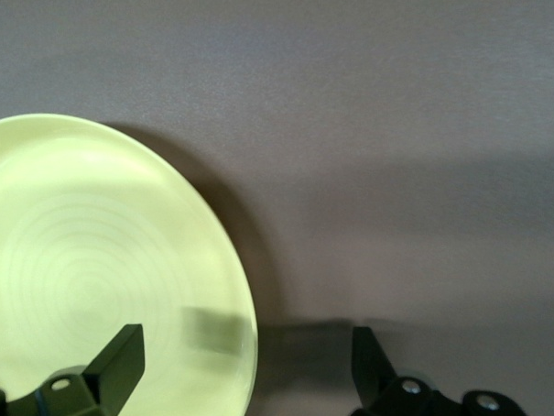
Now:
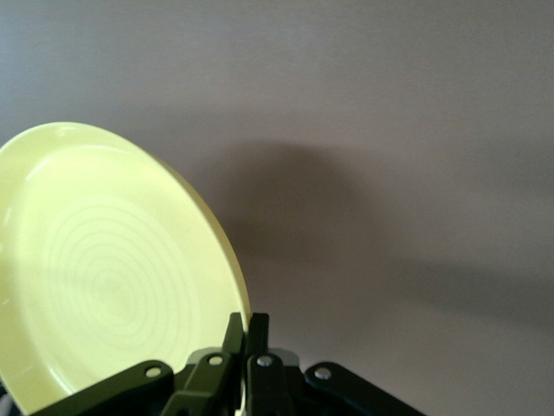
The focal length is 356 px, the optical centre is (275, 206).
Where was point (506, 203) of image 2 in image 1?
[391, 240]
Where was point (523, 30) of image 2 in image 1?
out of view
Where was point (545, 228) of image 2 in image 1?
[454, 269]
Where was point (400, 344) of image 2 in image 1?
out of view
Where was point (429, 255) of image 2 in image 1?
[303, 339]
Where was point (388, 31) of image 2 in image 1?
[168, 12]
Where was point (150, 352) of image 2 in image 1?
out of view
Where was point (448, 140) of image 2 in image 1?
[285, 157]
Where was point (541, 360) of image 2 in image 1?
out of view
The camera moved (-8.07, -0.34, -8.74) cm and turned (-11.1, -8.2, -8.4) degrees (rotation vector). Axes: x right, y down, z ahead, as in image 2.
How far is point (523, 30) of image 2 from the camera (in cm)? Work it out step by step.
Match in image 1: out of view, so can't triangulate
Depth ~ 19.5 cm
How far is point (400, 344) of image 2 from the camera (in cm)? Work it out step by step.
Match in image 1: out of view, so can't triangulate
Depth ~ 28.0 cm
